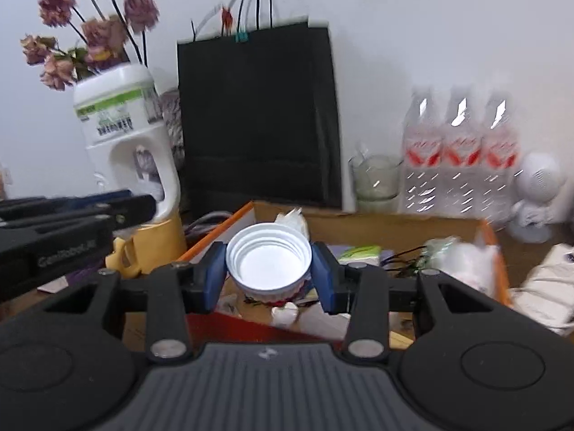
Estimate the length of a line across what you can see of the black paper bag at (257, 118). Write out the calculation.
True size ~ 26.4 cm
Edge pixels: (182, 122), (338, 114)
Size in pixels = sqrt((338 - 182)**2 + (122 - 114)**2) = 156 px
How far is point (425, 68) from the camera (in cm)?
47.0
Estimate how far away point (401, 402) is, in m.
0.041
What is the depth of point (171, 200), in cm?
44.5
